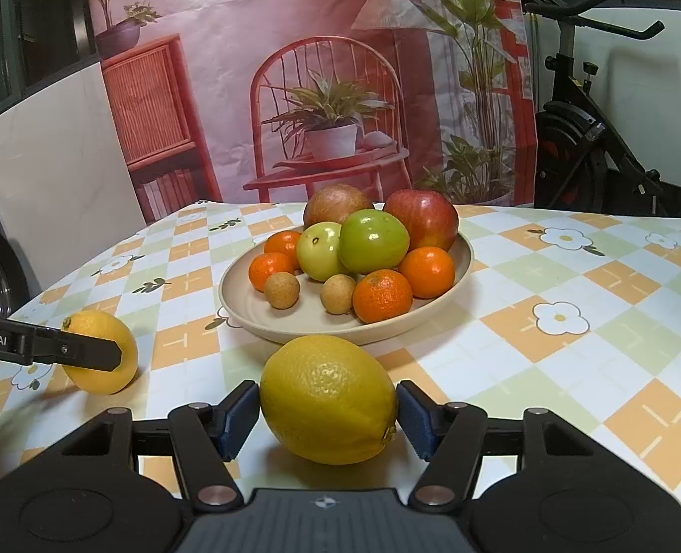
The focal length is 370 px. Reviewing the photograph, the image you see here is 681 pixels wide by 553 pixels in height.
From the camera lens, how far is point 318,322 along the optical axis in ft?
0.833

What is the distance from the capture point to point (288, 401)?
4.75 inches

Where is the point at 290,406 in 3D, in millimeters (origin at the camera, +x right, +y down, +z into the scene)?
(-17, 44, 120)

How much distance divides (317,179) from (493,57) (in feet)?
2.239

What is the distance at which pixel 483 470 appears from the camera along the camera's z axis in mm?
128

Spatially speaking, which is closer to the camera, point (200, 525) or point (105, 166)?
point (200, 525)

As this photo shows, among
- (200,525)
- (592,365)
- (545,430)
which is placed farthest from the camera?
(592,365)

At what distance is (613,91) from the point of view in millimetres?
982

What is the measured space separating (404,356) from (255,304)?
13.0 cm

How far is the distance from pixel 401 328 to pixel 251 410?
113 millimetres

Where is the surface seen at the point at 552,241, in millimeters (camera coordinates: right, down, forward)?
(204, -36, 316)

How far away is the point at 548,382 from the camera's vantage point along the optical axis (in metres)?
0.171

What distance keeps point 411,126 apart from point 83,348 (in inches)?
38.73

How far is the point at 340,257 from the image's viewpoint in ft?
0.852

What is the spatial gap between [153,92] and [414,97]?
0.680m

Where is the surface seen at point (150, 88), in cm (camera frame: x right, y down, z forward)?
(-44.4, -45.7, 72.1)

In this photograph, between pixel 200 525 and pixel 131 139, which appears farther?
pixel 131 139

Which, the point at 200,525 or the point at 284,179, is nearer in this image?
the point at 200,525

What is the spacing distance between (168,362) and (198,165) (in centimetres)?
72.3

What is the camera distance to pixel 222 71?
0.764 metres

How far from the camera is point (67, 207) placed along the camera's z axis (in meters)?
1.010

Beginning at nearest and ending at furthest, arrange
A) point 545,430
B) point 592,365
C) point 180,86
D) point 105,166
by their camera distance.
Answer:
point 545,430, point 592,365, point 180,86, point 105,166

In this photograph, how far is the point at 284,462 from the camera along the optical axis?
0.158 meters
